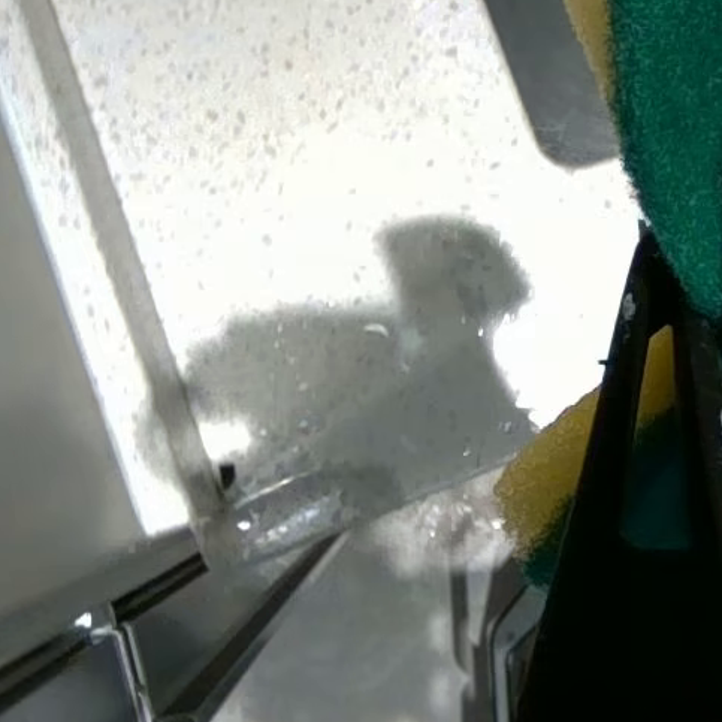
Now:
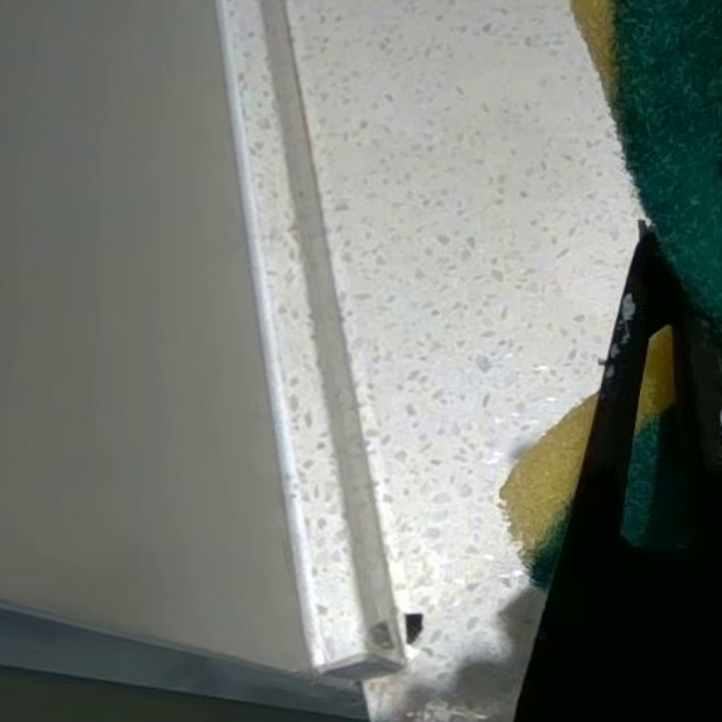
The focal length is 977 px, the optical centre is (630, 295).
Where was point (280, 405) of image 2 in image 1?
[76, 309]
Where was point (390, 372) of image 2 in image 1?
[176, 253]
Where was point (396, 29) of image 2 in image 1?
out of view
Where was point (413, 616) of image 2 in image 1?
[226, 467]
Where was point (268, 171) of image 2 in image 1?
[19, 69]
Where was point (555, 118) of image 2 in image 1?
out of view
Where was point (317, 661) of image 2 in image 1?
[150, 528]
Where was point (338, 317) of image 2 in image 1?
[116, 203]
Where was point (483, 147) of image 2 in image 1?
[242, 14]
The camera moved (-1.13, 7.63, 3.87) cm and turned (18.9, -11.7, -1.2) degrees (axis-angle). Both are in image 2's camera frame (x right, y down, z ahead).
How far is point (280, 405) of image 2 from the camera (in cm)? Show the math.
Match in image 1: (76, 309)
Lens distortion: small
Without the rotation = (76, 309) rotated by (-18.9, 11.7, 1.2) degrees = (290, 620)
Parallax in y = 620 - 405 = 215 px
Pixels from centre = 620 - 295 = 325 px
Depth = (focal length * move down - pixels from centre * move ahead) / parallax = (977 * 7.63 - 325 * 3.87) / 215 = (7454.51 - 1257.75) / 215 = 6196.76 / 215 = 28.8 cm
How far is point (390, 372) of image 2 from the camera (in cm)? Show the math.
Match in image 1: (176, 253)
Lens distortion: small
Without the rotation = (176, 253) rotated by (-18.9, 11.7, 1.2) degrees = (387, 568)
Parallax in y = 568 - 372 = 196 px
Pixels from centre = 568 - 295 = 273 px
Depth = (focal length * move down - pixels from centre * move ahead) / parallax = (977 * 7.63 - 273 * 3.87) / 196 = (7454.51 - 1056.51) / 196 = 6398 / 196 = 32.6 cm
